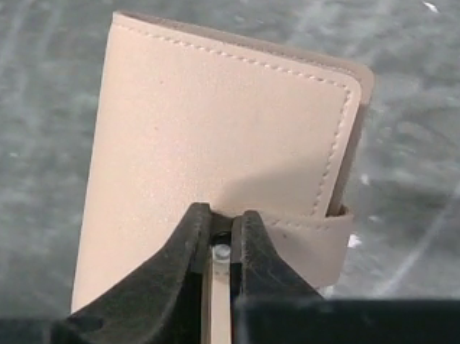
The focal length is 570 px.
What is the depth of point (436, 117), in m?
0.244
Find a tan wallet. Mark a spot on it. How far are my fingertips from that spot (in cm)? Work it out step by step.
Where the fingertips would meet: pixel (239, 216), depth ≈ 14.9 cm
Tan wallet: pixel (235, 123), depth ≈ 14.8 cm
Forward = object depth − fingertip depth = 14.8 − 14.9 = -0.1 cm
Right of the fingertips ≈ -0.1 cm
Down from the fingertips ≈ -2.4 cm
Straight-line distance = √(forward² + right² + down²) = √((-0.1)² + (-0.1)² + (-2.4)²) = 2.4 cm
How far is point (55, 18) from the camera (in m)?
0.356
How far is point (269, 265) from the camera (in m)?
0.102
